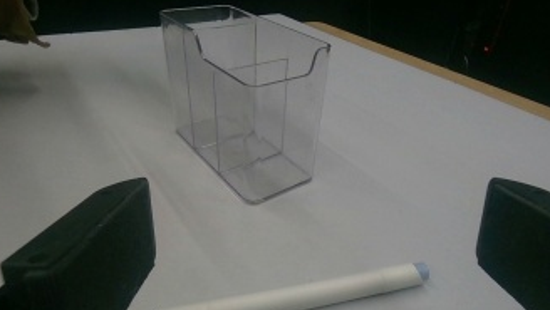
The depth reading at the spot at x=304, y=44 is 9.5 in.
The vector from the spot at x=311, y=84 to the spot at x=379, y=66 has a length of 12.6 in.
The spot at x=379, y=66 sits 20.2 in from the camera.
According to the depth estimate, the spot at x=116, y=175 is 10.7 in from the camera.
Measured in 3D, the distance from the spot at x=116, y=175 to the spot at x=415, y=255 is 8.5 in.
